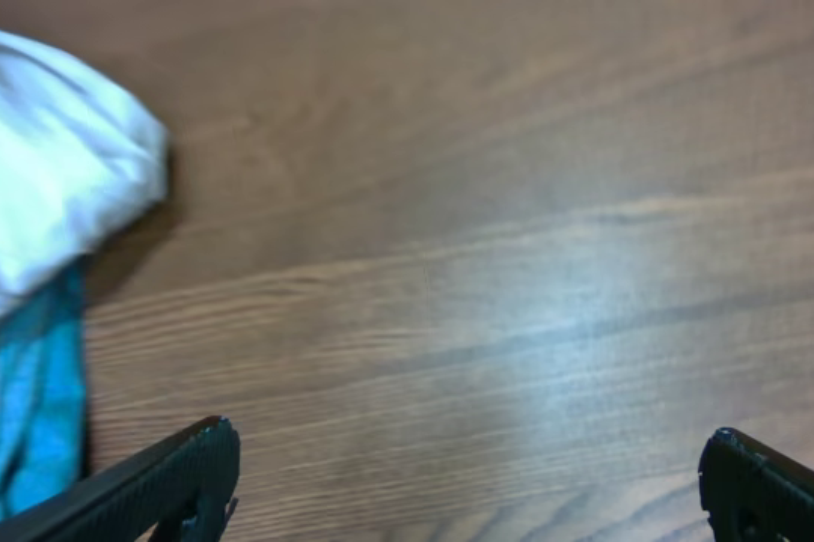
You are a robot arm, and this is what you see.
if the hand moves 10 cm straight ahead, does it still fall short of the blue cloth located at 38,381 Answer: yes
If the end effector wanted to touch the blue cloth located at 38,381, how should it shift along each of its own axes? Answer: left 25.2 cm, down 10.9 cm, forward 15.3 cm
